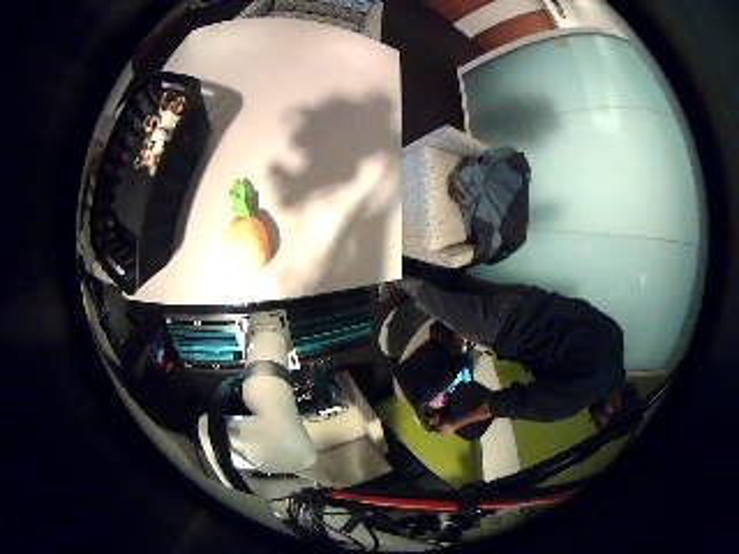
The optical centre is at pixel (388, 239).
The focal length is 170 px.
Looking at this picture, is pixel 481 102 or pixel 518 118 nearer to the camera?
pixel 518 118

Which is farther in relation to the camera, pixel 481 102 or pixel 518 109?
pixel 481 102

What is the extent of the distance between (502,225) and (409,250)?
26.75 inches

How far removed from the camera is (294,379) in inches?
17.40

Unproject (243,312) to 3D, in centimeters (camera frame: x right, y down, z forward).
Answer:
(-36.7, 19.3, 32.2)

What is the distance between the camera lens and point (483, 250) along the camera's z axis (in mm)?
982

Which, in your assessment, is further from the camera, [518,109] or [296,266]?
[518,109]

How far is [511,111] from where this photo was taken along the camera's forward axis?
4.574 ft

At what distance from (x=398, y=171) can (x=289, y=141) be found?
0.933 ft

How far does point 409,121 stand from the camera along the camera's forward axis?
1441 mm

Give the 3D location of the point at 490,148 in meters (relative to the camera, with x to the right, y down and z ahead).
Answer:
(0.729, -0.633, 1.068)

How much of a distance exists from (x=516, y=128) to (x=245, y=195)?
2.256 meters

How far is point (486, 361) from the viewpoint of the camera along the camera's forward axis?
52.16 inches

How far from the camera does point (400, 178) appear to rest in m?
0.468

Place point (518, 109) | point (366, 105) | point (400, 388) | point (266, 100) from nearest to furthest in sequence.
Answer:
point (266, 100), point (366, 105), point (400, 388), point (518, 109)

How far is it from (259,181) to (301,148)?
4.40 inches

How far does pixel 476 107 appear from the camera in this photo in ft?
5.780

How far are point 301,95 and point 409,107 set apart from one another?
4.975 feet

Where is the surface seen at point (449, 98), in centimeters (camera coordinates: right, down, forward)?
(74.5, -175.7, 176.4)

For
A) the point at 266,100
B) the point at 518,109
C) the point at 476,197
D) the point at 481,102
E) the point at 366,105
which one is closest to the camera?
the point at 266,100

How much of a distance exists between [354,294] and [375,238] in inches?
6.51

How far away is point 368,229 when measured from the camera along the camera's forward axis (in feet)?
1.393

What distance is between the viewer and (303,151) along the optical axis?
32.7 cm
